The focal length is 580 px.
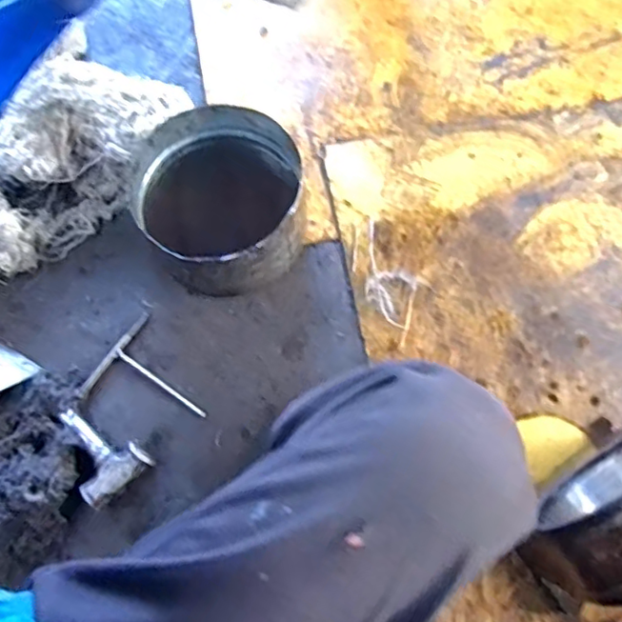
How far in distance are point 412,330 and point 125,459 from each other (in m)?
0.465

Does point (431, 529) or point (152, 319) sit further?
point (152, 319)

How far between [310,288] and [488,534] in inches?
25.21

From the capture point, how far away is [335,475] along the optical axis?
1.159ft

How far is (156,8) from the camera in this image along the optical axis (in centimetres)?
112.8

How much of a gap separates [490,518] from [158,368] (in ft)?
2.164

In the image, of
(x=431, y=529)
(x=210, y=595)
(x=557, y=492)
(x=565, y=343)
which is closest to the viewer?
(x=431, y=529)

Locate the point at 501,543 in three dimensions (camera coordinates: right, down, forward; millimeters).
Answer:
(109, 132, 348)

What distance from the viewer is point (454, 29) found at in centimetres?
112.4

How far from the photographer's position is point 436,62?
1.099 m

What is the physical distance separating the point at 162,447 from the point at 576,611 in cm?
60.9

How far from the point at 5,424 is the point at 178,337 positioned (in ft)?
0.907

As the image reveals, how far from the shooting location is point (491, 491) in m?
0.333

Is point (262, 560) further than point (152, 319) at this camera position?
No

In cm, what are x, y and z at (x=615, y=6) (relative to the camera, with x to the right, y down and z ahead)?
(60.7, -60.9, 114.0)

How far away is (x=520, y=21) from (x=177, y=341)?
2.974 ft

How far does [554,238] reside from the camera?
974 millimetres

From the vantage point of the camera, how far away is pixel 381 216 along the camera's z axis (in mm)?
979

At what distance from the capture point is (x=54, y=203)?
0.971 metres

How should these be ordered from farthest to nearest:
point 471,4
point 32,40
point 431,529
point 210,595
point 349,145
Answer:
point 471,4 > point 349,145 > point 210,595 > point 431,529 > point 32,40

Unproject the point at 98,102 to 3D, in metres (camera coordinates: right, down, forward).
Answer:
(-0.354, -0.347, 0.939)

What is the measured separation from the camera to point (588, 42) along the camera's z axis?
3.668 ft
